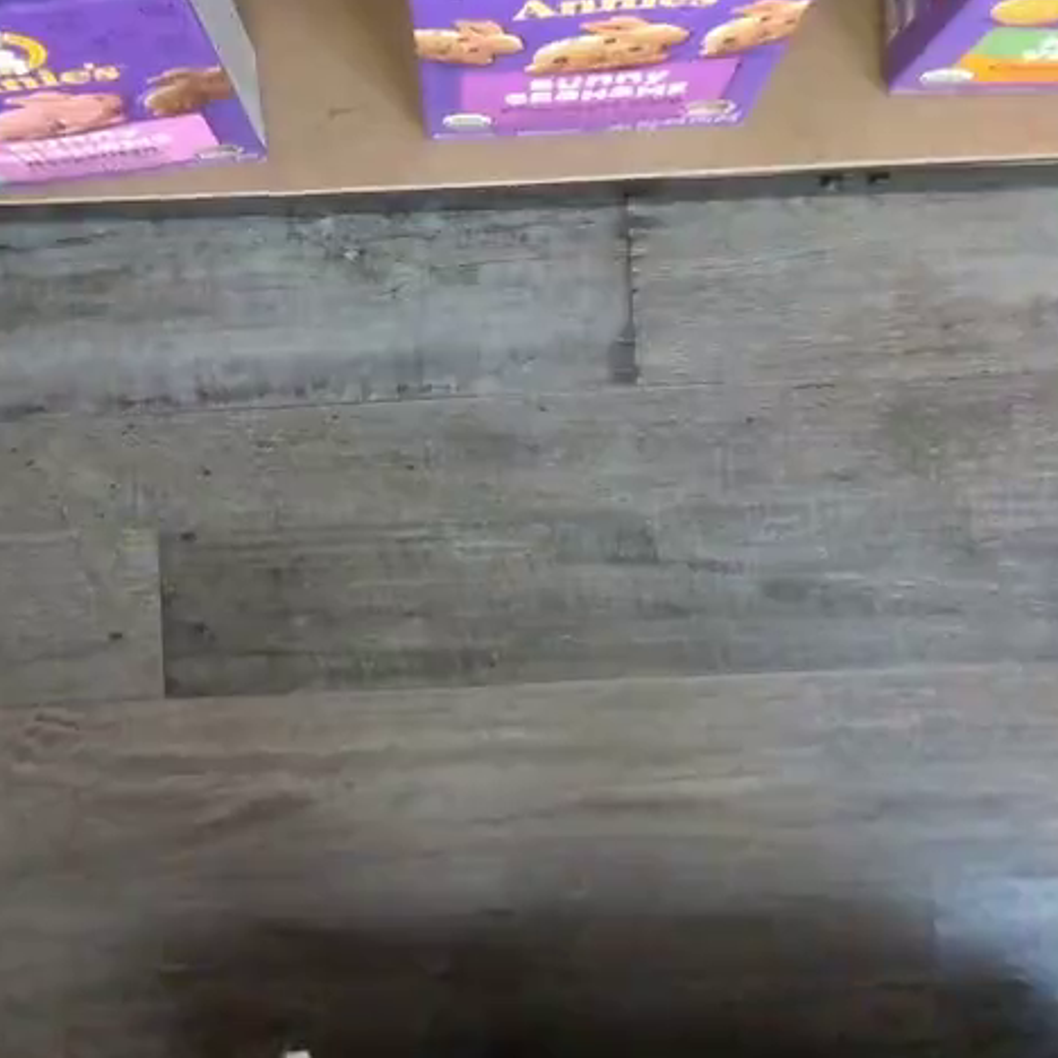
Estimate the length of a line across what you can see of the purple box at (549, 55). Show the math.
Physical size ≈ 13.8 cm
Opposite edges: (419, 55), (781, 55)
Apparent size = 781 - 419 = 362 px
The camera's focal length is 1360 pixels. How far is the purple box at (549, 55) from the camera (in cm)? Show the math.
Distance = focal length · physical size / apparent size = 1360 · 13.8 / 362 = 51.8 cm
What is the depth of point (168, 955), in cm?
67.2
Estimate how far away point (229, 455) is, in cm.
67.7
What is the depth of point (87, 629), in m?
0.679
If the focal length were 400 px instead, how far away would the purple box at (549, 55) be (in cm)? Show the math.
Distance = focal length · physical size / apparent size = 400 · 13.8 / 362 = 15.2 cm
